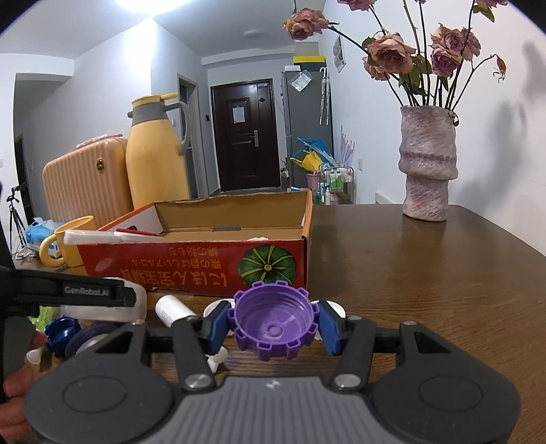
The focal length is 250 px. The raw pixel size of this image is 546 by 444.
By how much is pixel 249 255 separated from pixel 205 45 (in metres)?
4.413

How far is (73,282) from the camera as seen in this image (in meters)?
0.133

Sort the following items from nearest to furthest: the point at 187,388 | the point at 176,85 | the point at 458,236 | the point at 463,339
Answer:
the point at 187,388
the point at 463,339
the point at 458,236
the point at 176,85

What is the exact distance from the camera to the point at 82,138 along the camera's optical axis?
236.2cm

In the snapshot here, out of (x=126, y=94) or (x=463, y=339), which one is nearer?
(x=463, y=339)

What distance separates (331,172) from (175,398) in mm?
1926

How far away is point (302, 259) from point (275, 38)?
172.64 inches

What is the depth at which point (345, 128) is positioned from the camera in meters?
2.059

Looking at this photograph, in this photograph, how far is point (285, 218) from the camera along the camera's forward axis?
46.2 centimetres

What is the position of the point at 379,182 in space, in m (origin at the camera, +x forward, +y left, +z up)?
(1.362, -0.617, 0.378)

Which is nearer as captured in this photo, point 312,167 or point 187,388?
point 187,388

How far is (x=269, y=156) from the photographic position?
14.637 feet

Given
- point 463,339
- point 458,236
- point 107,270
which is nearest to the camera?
point 463,339

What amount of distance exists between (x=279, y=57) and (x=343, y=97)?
9.018ft

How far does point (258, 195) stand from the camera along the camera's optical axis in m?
0.453

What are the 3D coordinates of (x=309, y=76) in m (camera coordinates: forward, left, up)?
(2.462, -0.413, 1.990)

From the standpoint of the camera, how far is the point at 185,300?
0.901 ft

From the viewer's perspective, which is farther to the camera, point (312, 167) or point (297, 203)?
point (312, 167)

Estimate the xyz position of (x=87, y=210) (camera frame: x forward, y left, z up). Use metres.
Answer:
(0.510, 0.471, 0.092)

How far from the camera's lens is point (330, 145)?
9.127 feet

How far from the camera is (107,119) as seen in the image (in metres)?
2.283

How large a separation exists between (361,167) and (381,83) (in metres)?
0.700

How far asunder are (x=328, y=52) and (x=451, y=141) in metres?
2.665
